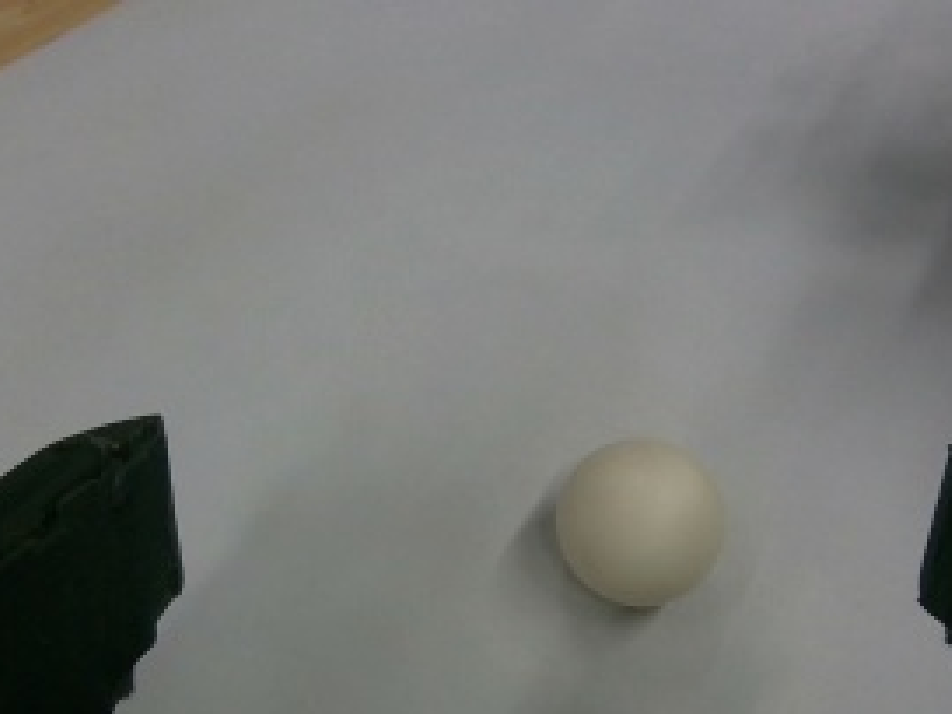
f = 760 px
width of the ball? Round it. About 4 cm.
